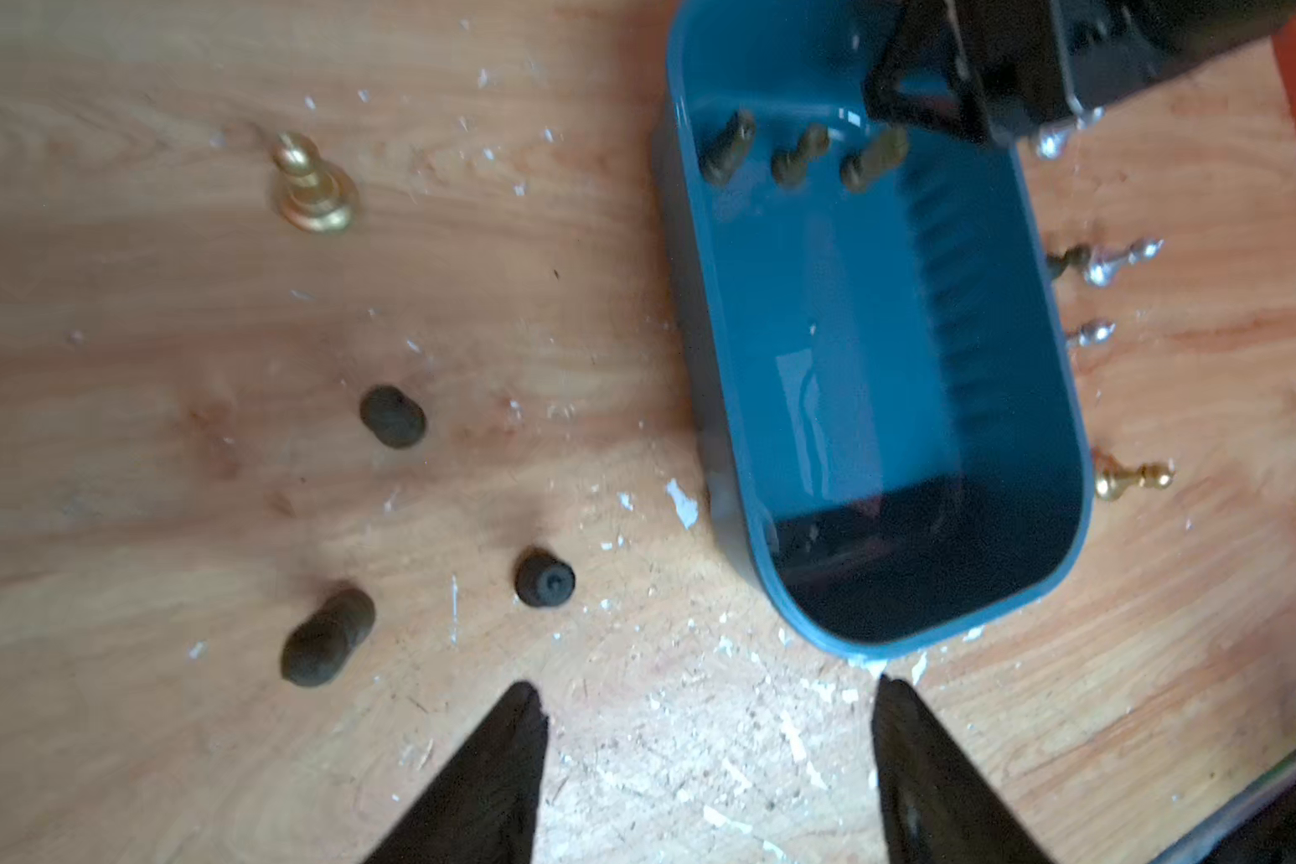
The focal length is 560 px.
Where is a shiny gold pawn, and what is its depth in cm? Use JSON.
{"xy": [315, 192], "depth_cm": 18.9}
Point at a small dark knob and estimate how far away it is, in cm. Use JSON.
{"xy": [315, 657], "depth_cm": 14.1}
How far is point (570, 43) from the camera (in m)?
0.247
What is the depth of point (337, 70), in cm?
21.2
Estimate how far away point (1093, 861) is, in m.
0.285
